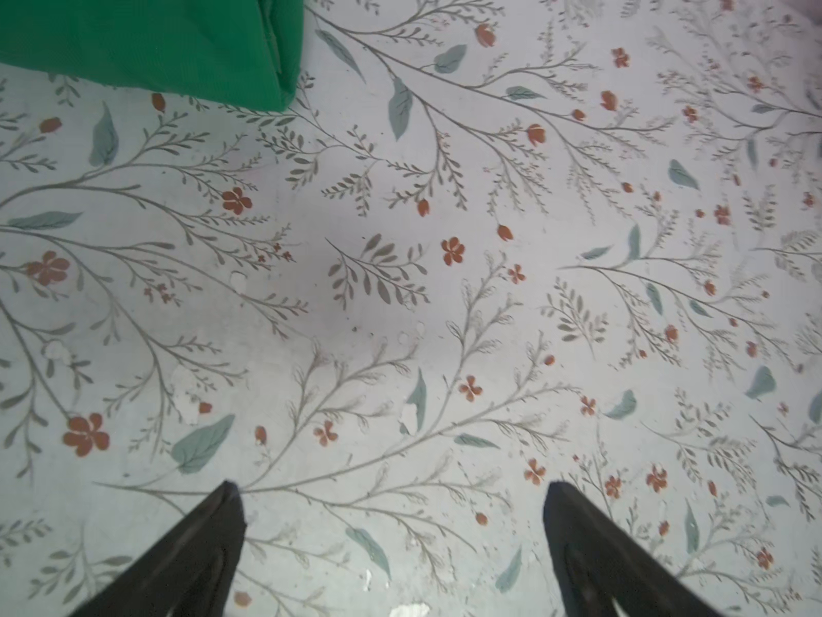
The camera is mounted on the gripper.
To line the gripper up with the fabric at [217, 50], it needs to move 84 millimeters left.
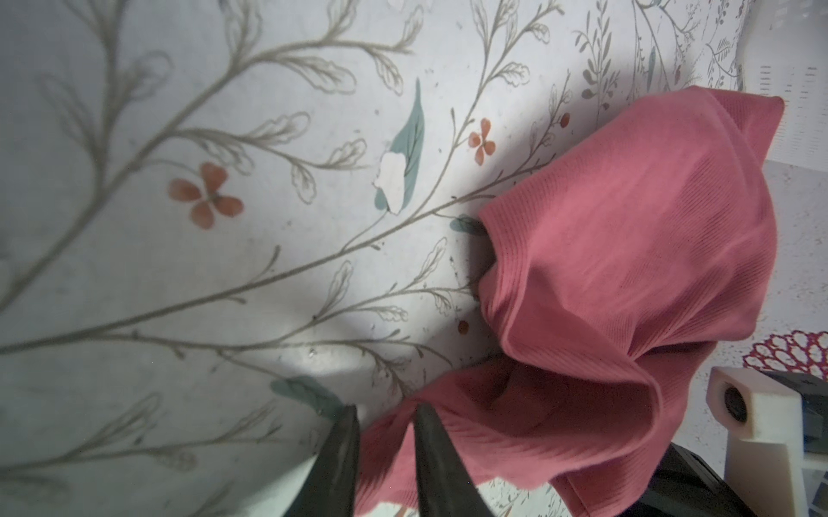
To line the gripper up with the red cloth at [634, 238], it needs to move 119 millimeters right.
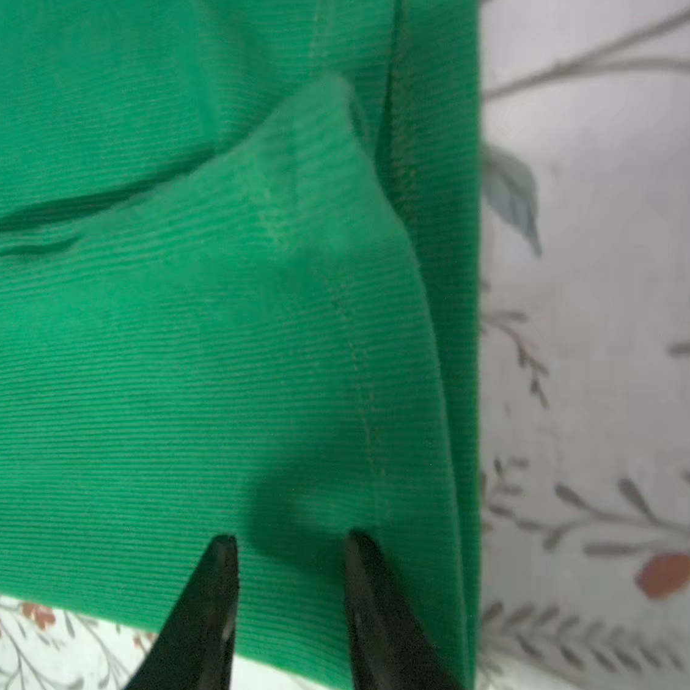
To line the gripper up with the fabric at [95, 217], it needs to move 47 millimeters left.
